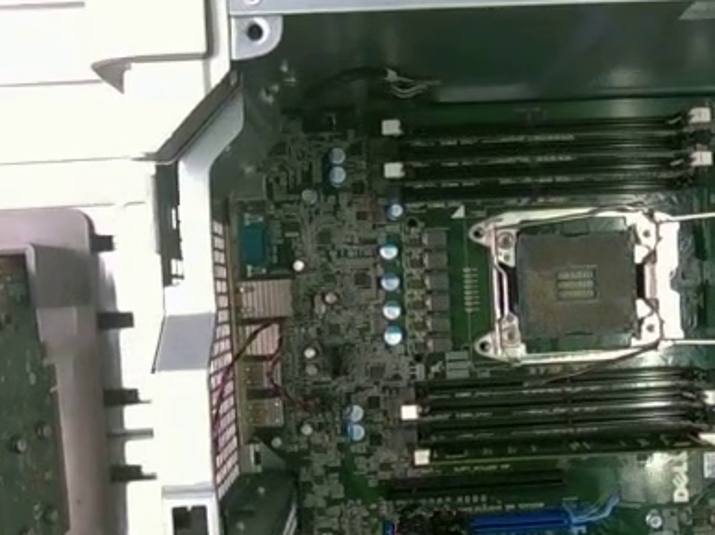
Say how far the gpu located at column 10, row 423 is from pixel column 275, row 156. In cm, please. Digits only.
Answer: 16.9
Which of the two, pixel column 439, row 47 or pixel column 384, row 263, is further from the camera?
Answer: pixel column 384, row 263
Is the gpu located at column 10, row 423 nearer than 70 centimeters to the camera or not?
Answer: Yes
What is the distance between the camera and pixel column 615, row 49, in cm? Digits only.
Answer: 27.8
How far does pixel column 263, row 287 lie from the point of view of this shot, in cm? Digits only.
Answer: 33.0
What depth does the camera see pixel column 275, row 156 at, in cm? Digits only.
Answer: 36.1
What distance is there between pixel column 384, row 263 and pixel column 317, row 91, in cm? Digits only.
Answer: 8.9
